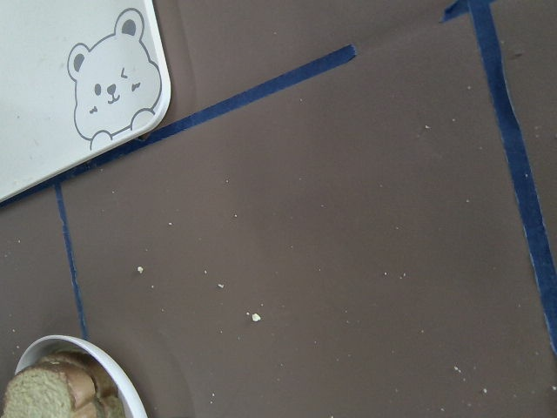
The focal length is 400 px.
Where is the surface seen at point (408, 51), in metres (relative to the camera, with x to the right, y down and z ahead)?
(0.078, -0.094, 0.243)

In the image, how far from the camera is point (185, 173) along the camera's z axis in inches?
12.98

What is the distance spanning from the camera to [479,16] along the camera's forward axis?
22.4cm

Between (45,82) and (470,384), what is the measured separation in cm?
45.4

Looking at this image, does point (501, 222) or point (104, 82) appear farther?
point (104, 82)

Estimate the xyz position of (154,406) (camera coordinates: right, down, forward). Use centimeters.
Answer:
(-11.2, 17.8, 36.1)

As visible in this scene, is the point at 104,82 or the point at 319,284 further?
the point at 104,82

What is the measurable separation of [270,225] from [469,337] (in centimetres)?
14.6

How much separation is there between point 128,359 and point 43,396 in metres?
0.08

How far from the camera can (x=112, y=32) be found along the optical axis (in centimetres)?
35.8

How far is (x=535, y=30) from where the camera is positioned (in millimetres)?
212

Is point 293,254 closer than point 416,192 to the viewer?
No

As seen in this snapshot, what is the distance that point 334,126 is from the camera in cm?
26.7

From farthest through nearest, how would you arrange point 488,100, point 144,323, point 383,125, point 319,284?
1. point 144,323
2. point 319,284
3. point 383,125
4. point 488,100

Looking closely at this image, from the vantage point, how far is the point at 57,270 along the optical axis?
41.9cm

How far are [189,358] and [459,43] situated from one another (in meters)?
0.30

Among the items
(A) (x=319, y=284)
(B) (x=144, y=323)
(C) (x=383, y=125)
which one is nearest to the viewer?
(C) (x=383, y=125)

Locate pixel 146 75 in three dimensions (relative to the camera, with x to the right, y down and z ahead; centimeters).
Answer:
(-11.3, -11.2, 34.1)

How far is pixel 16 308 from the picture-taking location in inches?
18.06

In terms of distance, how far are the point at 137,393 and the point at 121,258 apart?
12.5 cm

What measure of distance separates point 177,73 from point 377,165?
0.596ft

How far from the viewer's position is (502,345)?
0.743ft

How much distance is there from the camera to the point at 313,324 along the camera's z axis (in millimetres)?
282
